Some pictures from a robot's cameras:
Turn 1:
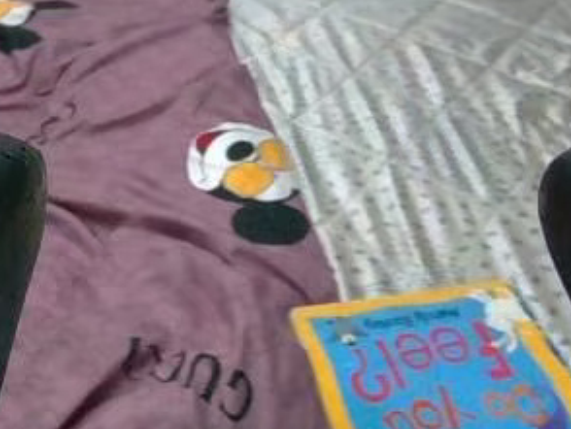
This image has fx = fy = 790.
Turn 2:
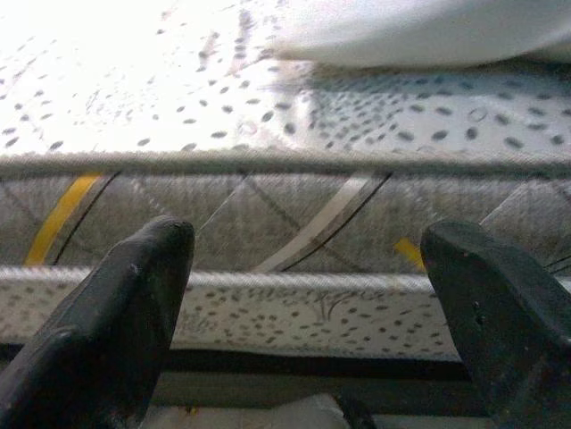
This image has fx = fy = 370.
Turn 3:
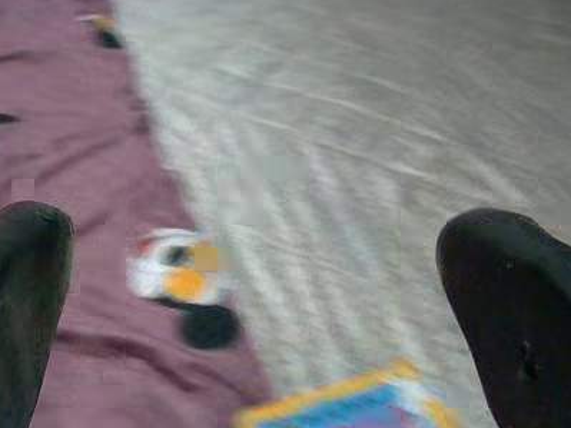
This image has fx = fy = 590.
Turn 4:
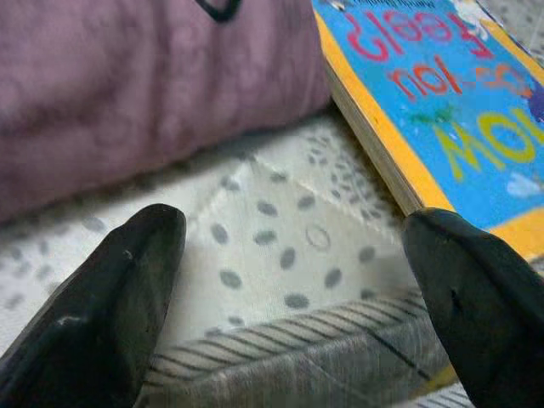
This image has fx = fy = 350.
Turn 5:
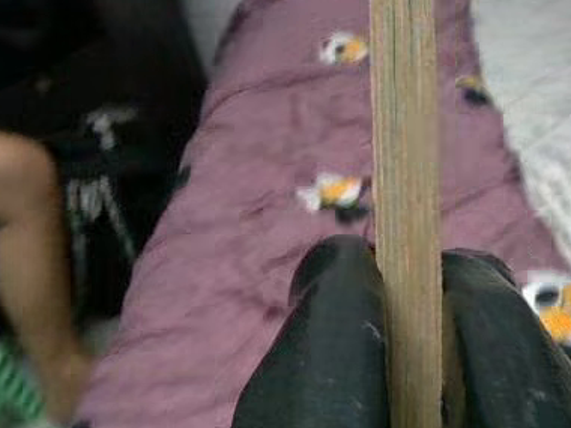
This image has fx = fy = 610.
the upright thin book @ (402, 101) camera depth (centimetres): 8.1
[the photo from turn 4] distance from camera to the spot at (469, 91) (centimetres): 16.4
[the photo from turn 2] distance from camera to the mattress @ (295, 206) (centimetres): 18.6
